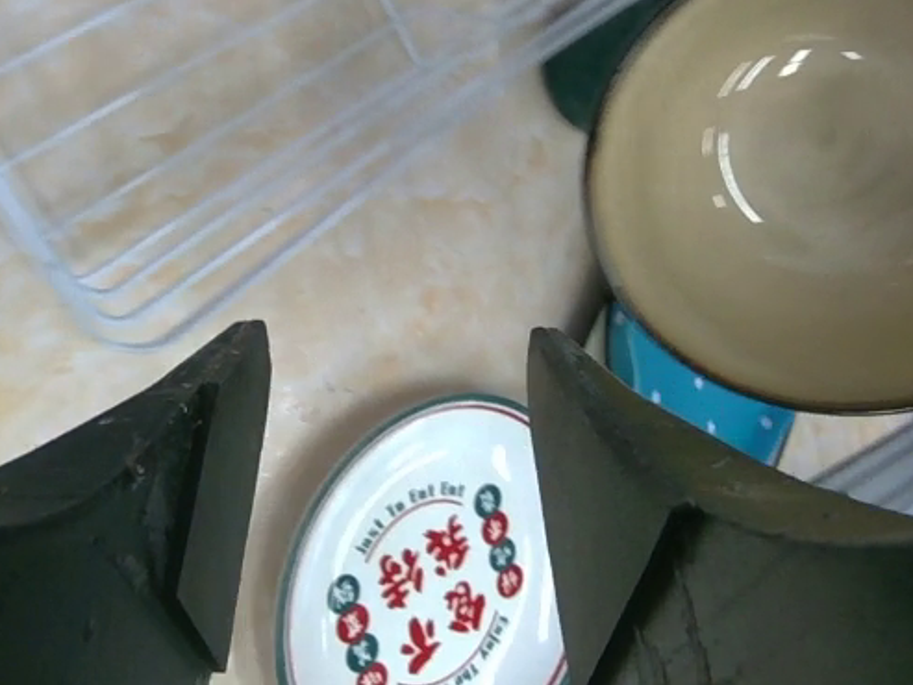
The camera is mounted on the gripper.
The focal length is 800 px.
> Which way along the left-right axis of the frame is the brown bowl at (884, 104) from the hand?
right
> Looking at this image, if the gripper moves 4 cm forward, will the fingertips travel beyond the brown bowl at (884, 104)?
no
